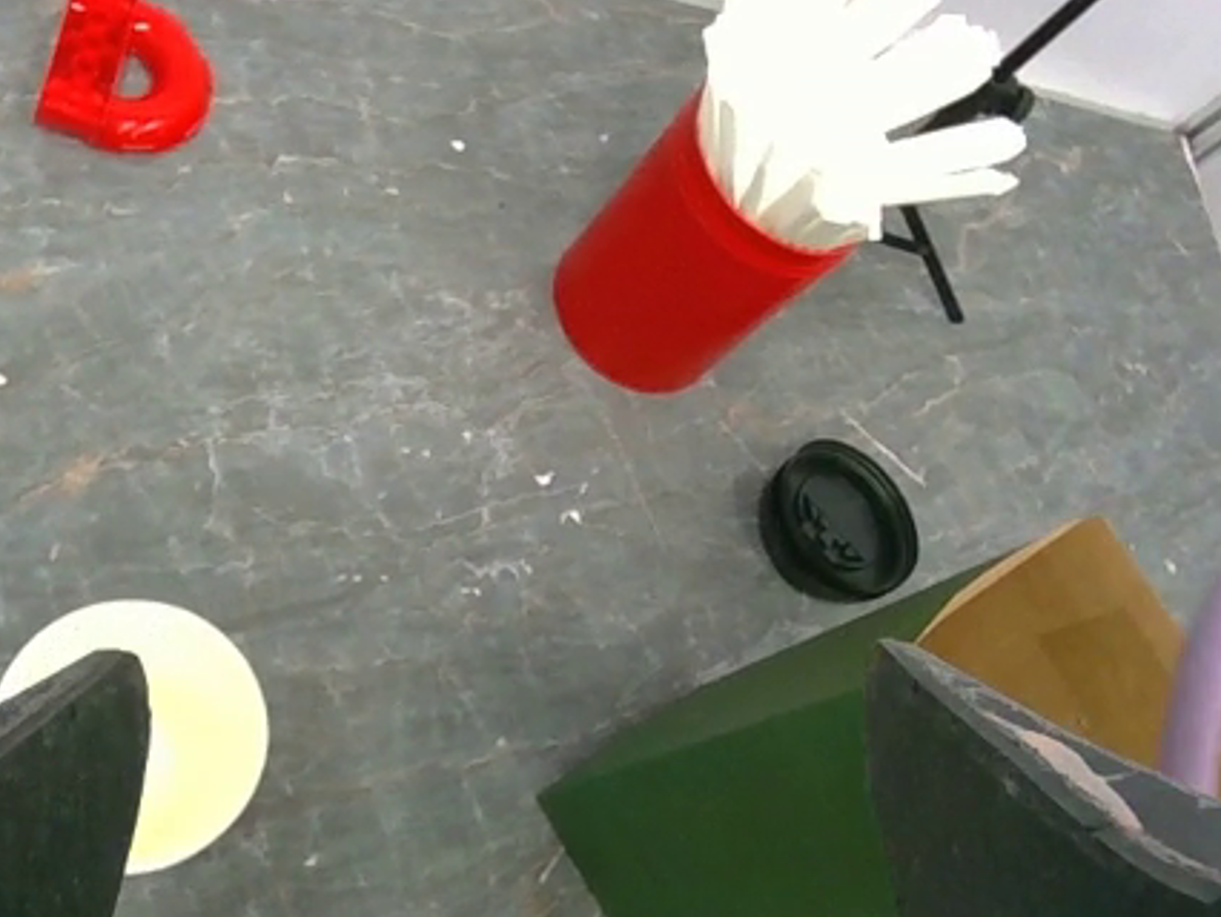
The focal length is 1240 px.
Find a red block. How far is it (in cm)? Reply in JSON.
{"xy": [118, 70], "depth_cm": 62.4}
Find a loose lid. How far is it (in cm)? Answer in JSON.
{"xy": [838, 520], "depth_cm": 69.4}
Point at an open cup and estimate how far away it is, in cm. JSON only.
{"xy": [204, 740], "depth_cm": 41.4}
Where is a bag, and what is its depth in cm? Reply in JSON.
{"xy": [743, 806], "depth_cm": 44.0}
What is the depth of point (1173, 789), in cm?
9.9
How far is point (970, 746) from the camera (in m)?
0.114
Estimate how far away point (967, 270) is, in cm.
83.2
